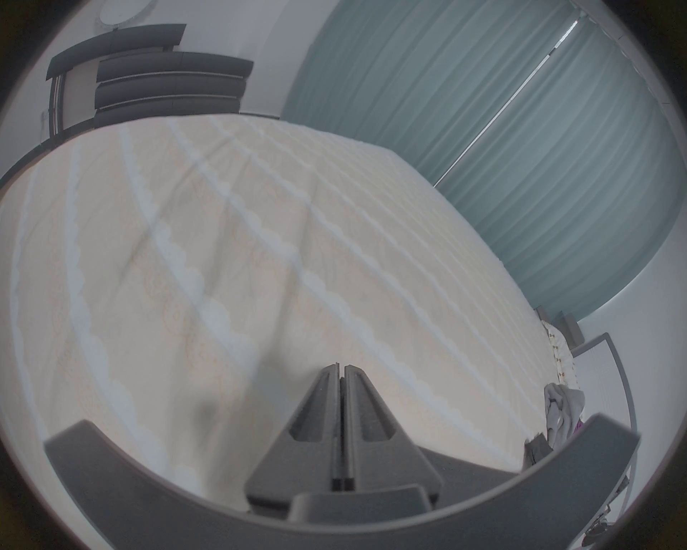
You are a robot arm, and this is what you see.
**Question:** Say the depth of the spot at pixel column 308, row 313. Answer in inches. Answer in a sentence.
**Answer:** The camera sees the spot at pixel column 308, row 313 at a depth of 5.2 inches.

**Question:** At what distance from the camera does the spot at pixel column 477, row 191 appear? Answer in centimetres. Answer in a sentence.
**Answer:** In this image, the depth of the spot at pixel column 477, row 191 is roughly 101.1 centimetres.

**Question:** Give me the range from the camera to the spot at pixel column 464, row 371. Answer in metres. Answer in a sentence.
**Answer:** Looking through the camera, the spot at pixel column 464, row 371 is about 0.183 metres away.

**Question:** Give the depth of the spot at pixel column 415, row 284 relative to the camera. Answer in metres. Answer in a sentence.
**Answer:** Seen from the camera, the spot at pixel column 415, row 284 lies at a depth of 0.226 metres.

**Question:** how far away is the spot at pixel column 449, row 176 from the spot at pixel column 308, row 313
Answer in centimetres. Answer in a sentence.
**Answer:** The real-world distance between the spot at pixel column 308, row 313 and the spot at pixel column 449, row 176 is approximately 138.5 centimetres.

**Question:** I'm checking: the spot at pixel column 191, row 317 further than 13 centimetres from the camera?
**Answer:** No.

